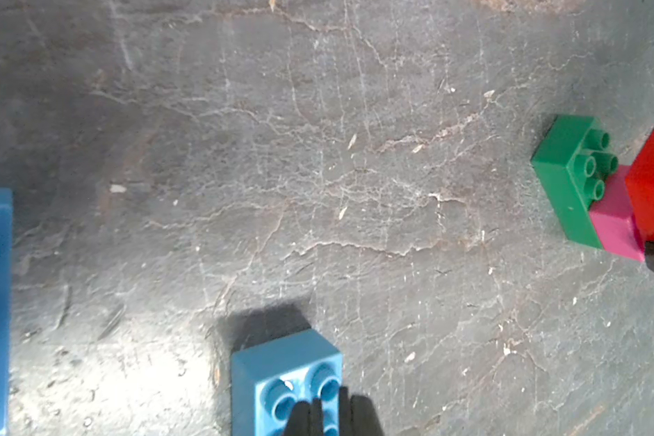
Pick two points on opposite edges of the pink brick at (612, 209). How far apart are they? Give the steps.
True span ≈ 3.9 cm
Edges: (606, 179), (622, 255)
Span in pixels = √((622 - 606)² + (255 - 179)²) = 78 px
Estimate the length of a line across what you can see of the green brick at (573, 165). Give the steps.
True span ≈ 5.8 cm
Edges: (563, 228), (582, 116)
Span in pixels = √((582 - 563)² + (228 - 116)²) = 114 px
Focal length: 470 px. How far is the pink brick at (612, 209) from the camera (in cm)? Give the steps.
Depth = focal length × true span / span in pixels = 470 × 3.9 / 78 = 23.5 cm
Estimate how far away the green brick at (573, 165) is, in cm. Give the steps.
Depth = focal length × true span / span in pixels = 470 × 5.8 / 114 = 23.9 cm
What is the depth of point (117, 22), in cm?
12.1
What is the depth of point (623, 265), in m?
0.30
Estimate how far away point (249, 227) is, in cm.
15.0
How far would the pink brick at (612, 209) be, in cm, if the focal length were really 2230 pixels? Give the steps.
Depth = focal length × true span / span in pixels = 2230 × 3.9 / 78 = 111.5 cm
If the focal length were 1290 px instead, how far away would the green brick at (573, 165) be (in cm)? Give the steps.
Depth = focal length × true span / span in pixels = 1290 × 5.8 / 114 = 65.6 cm
